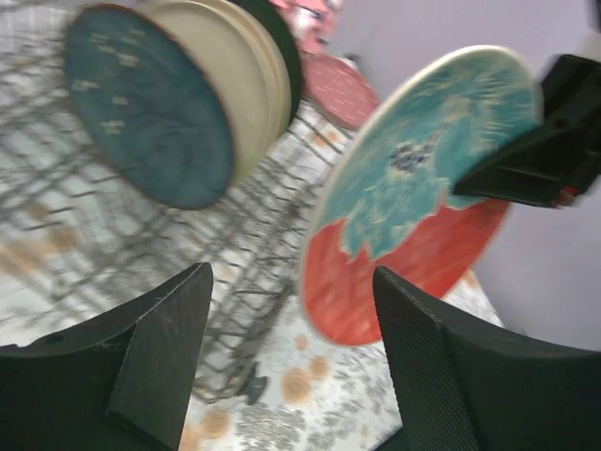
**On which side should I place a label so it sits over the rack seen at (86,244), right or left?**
left

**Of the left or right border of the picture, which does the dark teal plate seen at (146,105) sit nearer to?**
left

